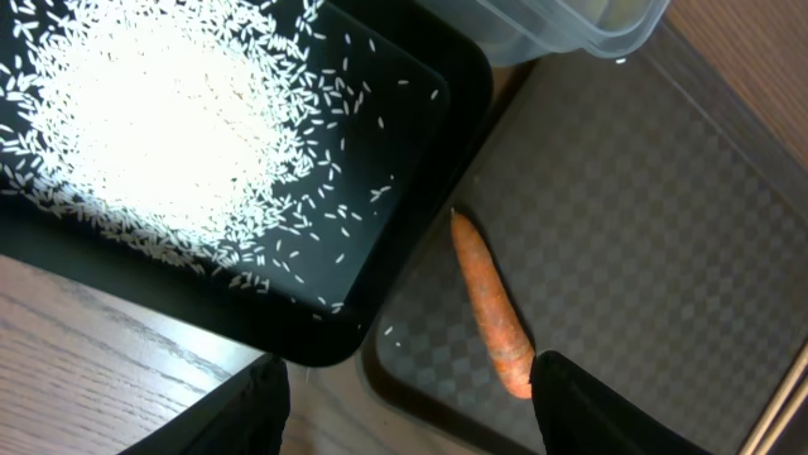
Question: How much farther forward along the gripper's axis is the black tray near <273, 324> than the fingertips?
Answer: around 0.113 m

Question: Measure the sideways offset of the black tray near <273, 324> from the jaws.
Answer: 0.075 m to the left

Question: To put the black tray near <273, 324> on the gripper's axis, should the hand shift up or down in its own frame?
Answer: down

